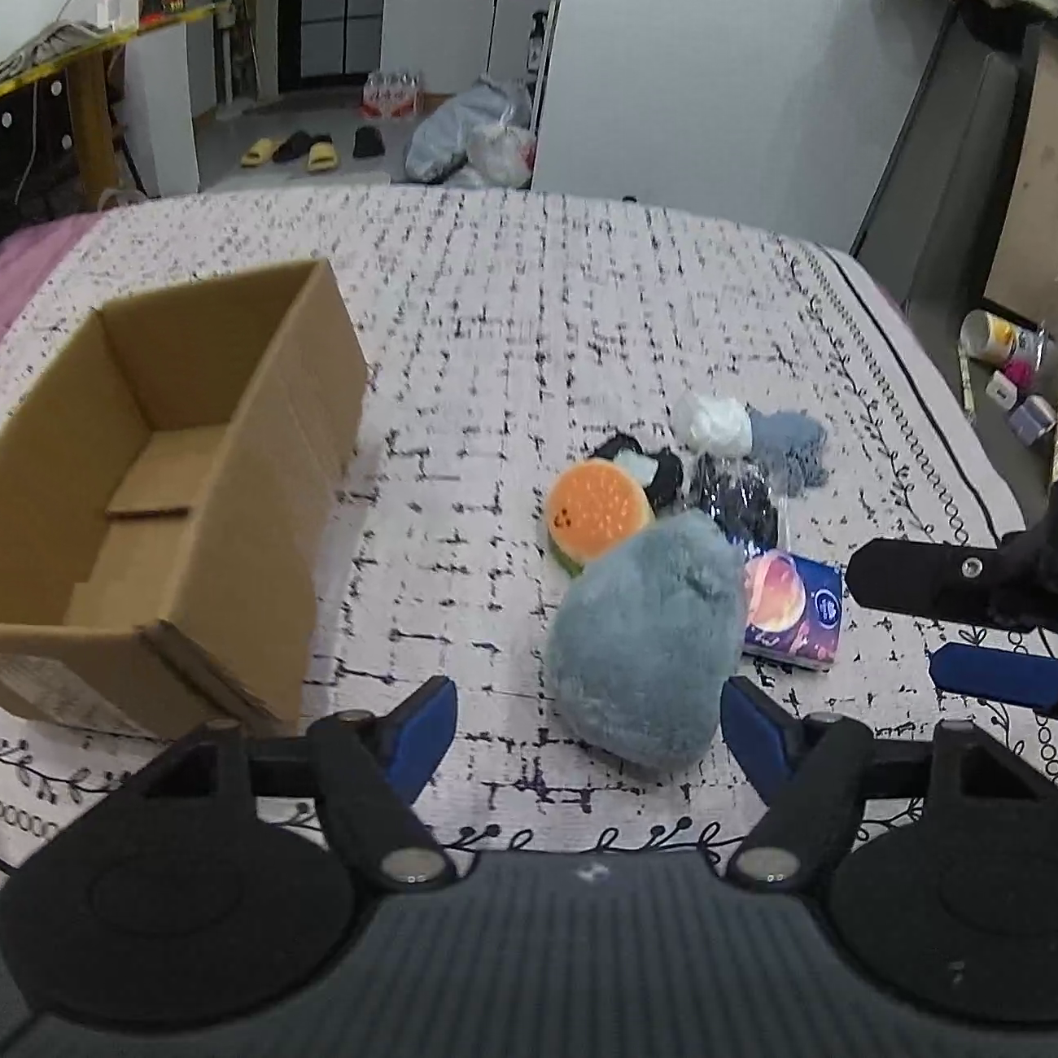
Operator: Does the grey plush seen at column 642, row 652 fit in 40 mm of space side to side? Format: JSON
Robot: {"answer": false}
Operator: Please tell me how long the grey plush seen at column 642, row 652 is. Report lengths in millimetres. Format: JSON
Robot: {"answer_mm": 93}
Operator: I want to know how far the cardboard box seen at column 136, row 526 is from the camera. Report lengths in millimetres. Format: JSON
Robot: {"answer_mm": 253}
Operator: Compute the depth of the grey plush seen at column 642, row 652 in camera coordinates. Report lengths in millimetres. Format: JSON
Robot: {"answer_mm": 202}
